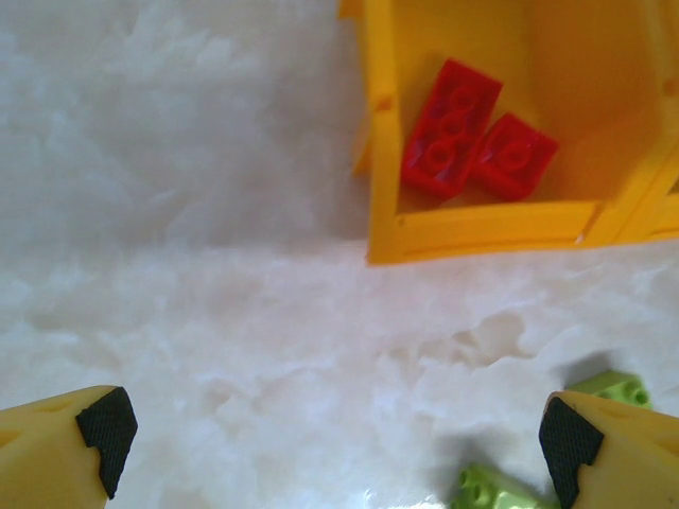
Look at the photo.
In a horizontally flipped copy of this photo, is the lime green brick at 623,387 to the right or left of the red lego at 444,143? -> left
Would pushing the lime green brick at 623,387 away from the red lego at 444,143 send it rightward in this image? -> yes
